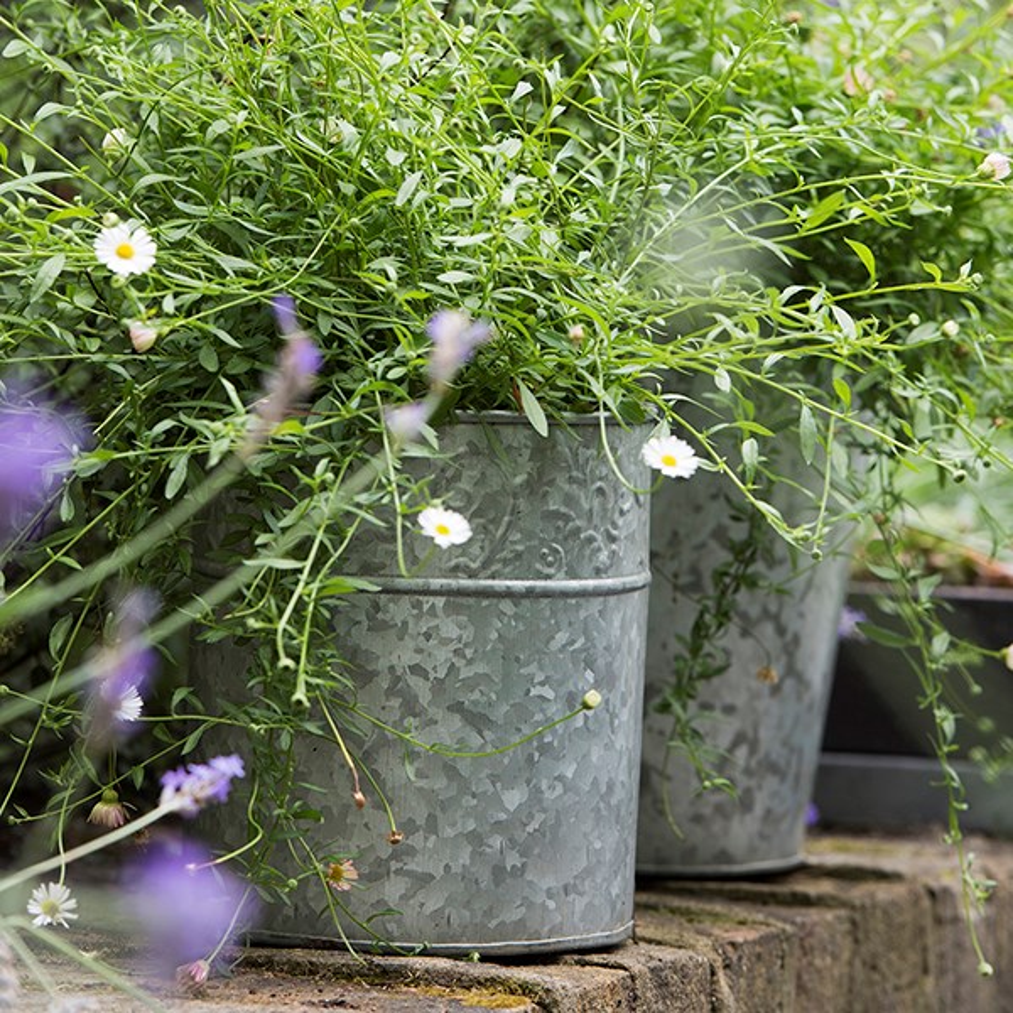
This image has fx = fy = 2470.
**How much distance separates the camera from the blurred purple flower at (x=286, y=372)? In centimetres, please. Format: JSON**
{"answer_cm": 84.7}

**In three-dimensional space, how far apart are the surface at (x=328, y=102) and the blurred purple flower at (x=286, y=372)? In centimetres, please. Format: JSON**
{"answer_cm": 12.6}

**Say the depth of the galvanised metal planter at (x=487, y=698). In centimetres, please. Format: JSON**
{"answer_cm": 94.1}

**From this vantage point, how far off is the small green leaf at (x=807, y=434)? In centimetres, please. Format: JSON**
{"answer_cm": 95.5}

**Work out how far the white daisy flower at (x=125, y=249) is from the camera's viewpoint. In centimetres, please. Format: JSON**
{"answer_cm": 87.4}

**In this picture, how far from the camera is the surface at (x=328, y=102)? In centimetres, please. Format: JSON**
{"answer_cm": 91.8}

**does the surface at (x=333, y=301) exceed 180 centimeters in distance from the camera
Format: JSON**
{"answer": false}

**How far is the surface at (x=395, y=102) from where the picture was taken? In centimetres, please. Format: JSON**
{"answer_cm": 91.2}

